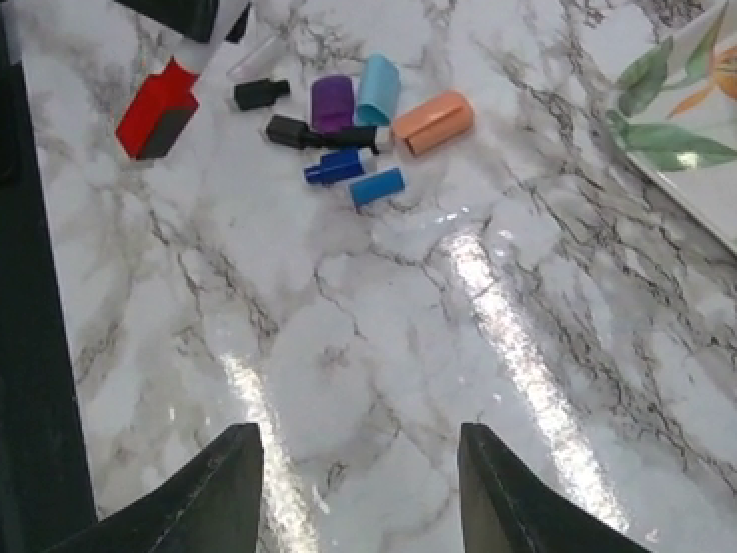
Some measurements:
* **less depth (point (206, 460) vs point (506, 200)):** point (206, 460)
* **farther one between point (508, 502) and point (596, 116):** point (596, 116)
* **Distance (point (206, 460), point (526, 540)) (millimeters):** 58
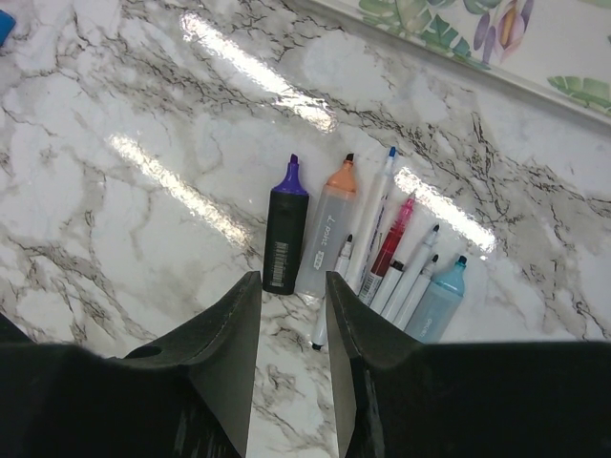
* **less depth (point (401, 120) vs point (110, 221)):** point (401, 120)
* **Distance (point (18, 120), point (401, 120)) (millimeters):** 304
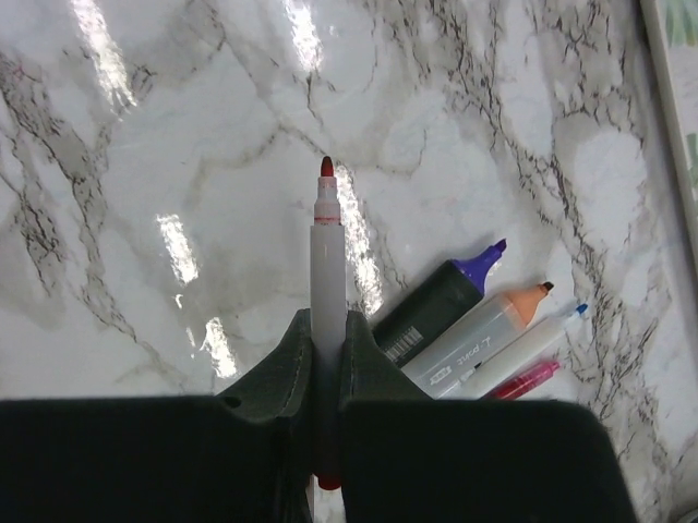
* **less depth (point (632, 446) vs point (177, 368)):** point (177, 368)
* **Distance (point (229, 411), point (417, 113)) (millimeters):** 181
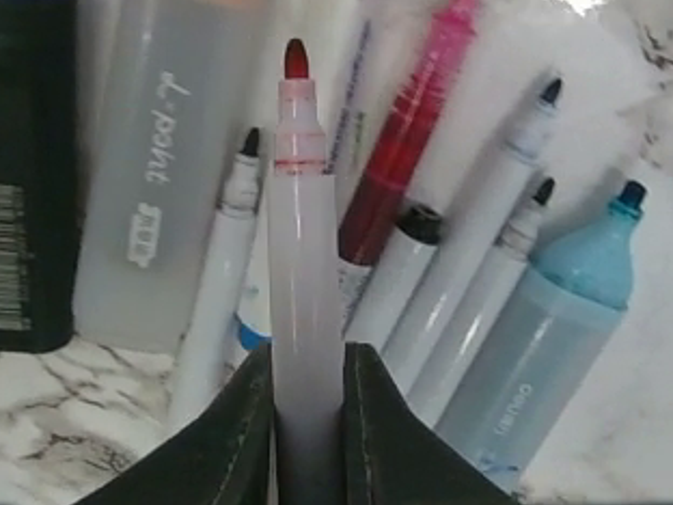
* **less depth (point (145, 102) vs point (35, 441)):** point (145, 102)
* **Distance (point (154, 87), point (540, 190)) (millimeters):** 78
